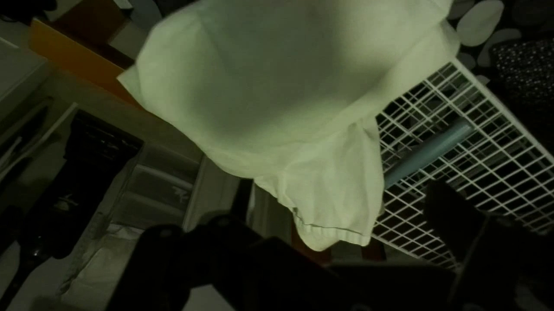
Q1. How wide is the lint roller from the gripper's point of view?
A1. about 2.3 centimeters

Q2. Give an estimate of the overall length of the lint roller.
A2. about 10.5 centimeters

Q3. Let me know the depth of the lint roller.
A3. about 34.0 centimeters

